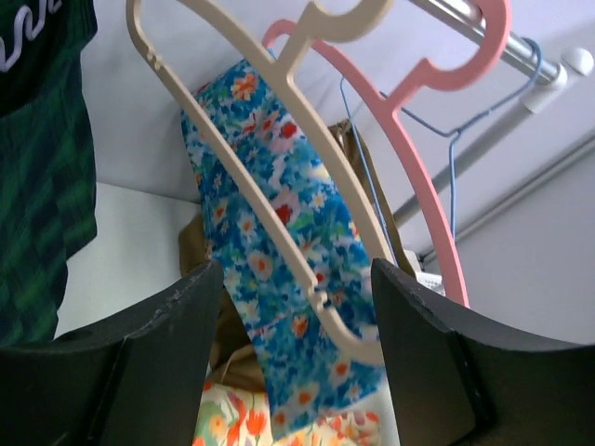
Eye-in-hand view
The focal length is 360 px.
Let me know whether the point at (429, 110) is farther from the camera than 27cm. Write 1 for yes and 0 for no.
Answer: 1
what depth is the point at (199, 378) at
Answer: 11.6cm
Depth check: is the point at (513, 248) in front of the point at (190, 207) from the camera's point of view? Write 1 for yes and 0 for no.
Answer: 0
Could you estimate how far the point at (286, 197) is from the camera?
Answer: 39.6cm
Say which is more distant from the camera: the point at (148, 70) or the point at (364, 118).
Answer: the point at (364, 118)
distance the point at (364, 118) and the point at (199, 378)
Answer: 58.5cm
